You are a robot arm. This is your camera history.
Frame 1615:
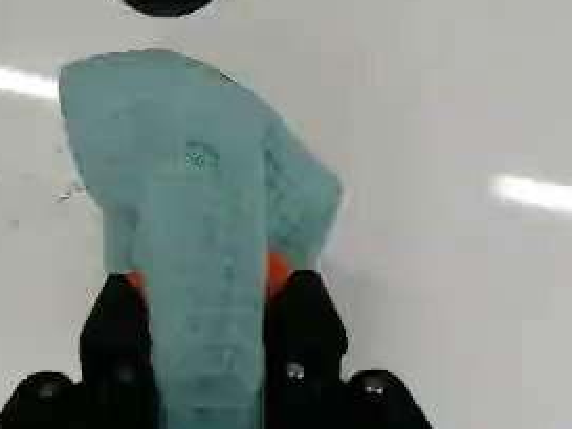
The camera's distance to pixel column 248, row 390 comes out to 0.106 meters.
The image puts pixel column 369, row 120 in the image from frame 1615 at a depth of 0.335 meters.
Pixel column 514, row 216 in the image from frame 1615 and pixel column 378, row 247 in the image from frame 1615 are 0.086 meters apart.
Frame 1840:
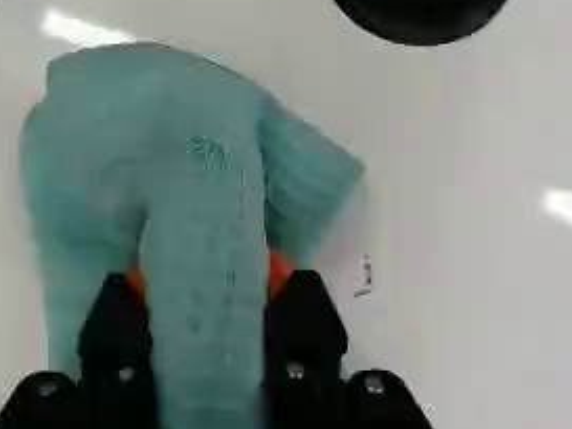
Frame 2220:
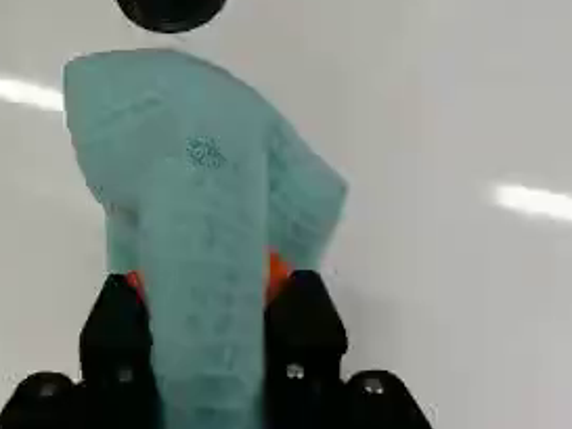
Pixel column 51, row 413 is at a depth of 0.115 meters.
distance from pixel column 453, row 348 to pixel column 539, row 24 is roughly 0.242 meters
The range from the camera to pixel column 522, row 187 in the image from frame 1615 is 0.335 meters.
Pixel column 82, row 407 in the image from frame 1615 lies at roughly 0.117 meters from the camera.
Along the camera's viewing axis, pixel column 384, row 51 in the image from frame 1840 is 0.230 meters out.
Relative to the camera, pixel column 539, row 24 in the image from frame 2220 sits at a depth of 0.384 meters.
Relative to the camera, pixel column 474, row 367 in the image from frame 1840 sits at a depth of 0.216 meters.
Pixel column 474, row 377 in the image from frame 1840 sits 0.216 meters from the camera.
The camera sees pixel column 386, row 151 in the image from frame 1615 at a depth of 0.332 meters.
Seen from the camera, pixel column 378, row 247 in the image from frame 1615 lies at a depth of 0.318 meters.
